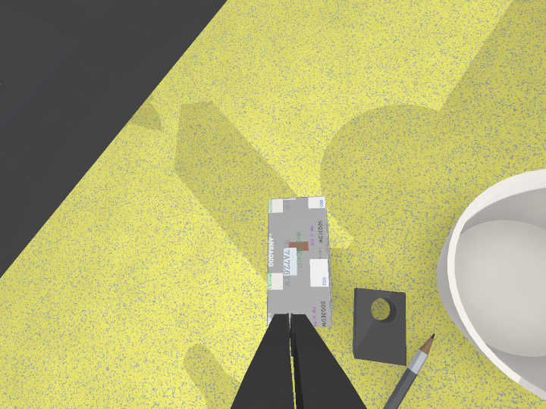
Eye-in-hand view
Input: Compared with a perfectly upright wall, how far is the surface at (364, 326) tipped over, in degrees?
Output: 90 degrees.
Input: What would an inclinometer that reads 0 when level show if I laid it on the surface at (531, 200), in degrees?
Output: 78 degrees.
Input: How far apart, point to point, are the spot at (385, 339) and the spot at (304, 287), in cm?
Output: 11.9 centimetres.
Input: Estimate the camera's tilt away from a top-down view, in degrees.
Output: 20 degrees.
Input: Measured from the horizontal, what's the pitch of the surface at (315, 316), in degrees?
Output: 0 degrees.
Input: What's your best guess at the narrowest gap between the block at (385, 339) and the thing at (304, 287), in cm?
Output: 2.1 centimetres.
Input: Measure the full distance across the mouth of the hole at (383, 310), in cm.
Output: 2.2 centimetres.
